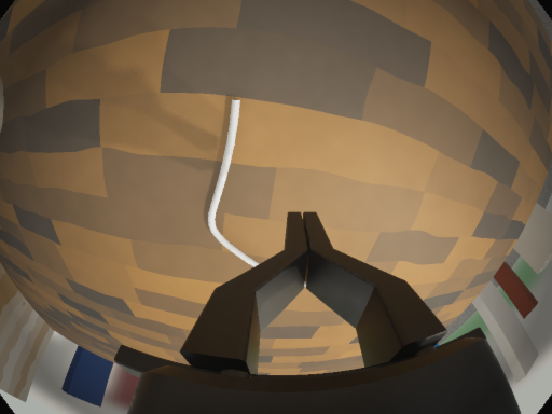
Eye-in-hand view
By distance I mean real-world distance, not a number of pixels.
the spot at (x=283, y=229) distance from the spot at (x=156, y=77) - 138 mm
the spot at (x=279, y=372) depth value - 346 mm
farthest of the spot at (x=151, y=274) and the spot at (x=326, y=27) - the spot at (x=151, y=274)
depth margin the spot at (x=283, y=229) over the spot at (x=156, y=77) - 59 mm
depth at the spot at (x=208, y=176) - 131 mm
the spot at (x=185, y=137) depth - 117 mm
Euclidean the spot at (x=279, y=372)–the spot at (x=326, y=27) - 529 mm
real distance the spot at (x=208, y=176) to the spot at (x=151, y=274) - 129 mm
